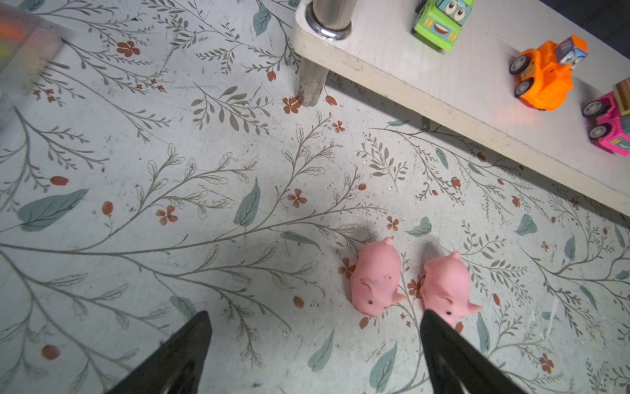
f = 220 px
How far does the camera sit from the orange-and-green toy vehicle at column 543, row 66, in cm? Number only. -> 16.1
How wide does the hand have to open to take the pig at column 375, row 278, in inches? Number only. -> 1.3
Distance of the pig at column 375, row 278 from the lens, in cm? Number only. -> 14.4
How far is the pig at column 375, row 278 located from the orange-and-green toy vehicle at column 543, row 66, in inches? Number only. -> 7.5
